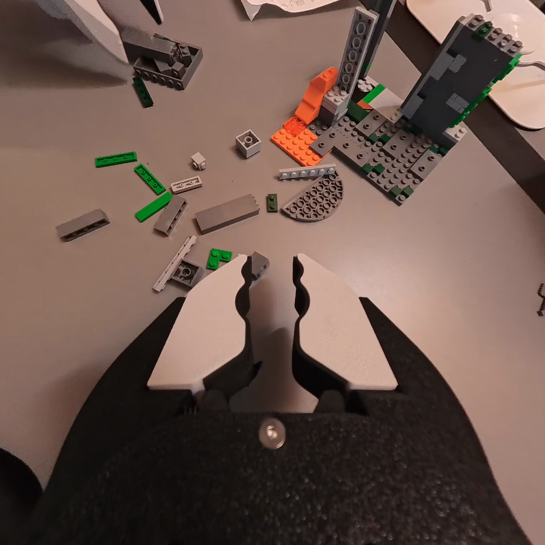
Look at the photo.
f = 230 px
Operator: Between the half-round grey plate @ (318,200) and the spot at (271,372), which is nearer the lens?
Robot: the spot at (271,372)
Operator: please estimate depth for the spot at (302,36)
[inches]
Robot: 9.9 inches
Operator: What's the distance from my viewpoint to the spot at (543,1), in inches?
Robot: 59.8 inches
